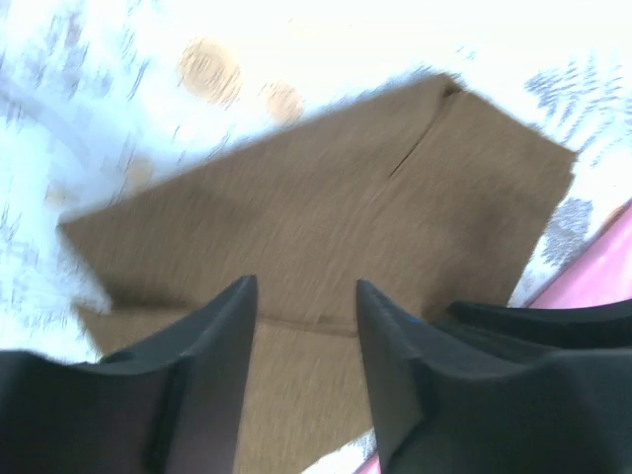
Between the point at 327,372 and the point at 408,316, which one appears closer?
the point at 408,316

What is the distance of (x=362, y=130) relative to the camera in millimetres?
238

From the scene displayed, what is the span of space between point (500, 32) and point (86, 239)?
27.8 cm

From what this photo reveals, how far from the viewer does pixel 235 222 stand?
224mm

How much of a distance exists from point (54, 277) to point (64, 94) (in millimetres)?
96

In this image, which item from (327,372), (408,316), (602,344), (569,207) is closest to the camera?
(408,316)

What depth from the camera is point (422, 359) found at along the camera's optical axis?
72 mm

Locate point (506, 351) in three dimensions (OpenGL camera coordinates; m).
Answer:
(0.120, -0.067, -0.233)

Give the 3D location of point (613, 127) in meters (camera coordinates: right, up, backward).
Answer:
(0.243, 0.090, -0.304)

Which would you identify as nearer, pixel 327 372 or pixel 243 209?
pixel 243 209

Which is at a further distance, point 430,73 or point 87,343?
point 430,73

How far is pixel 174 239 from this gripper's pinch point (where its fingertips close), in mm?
97

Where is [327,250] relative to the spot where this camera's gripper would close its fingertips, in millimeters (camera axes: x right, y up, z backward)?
(14, 12, -102)

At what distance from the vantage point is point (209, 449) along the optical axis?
0.086 metres

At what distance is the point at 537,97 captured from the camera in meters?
0.273

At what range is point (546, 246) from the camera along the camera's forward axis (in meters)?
0.316

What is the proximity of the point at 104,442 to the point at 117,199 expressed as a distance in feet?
0.598

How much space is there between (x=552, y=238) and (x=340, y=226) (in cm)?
19.3

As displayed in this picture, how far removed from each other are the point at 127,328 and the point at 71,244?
53 millimetres

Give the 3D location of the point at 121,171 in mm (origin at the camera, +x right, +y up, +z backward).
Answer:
(-99, 37, -204)

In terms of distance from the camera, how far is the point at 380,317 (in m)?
0.102

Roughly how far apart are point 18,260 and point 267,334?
14.4 cm

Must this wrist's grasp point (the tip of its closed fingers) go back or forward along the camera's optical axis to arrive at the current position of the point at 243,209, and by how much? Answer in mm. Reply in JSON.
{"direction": "forward", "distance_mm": 75}

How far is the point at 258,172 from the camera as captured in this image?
22.3 cm

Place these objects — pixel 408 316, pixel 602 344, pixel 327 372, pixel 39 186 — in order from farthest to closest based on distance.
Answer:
pixel 327 372, pixel 602 344, pixel 39 186, pixel 408 316

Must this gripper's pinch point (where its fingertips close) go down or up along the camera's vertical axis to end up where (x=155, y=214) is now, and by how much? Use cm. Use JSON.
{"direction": "up", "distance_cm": 3.2}

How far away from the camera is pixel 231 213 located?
222 mm
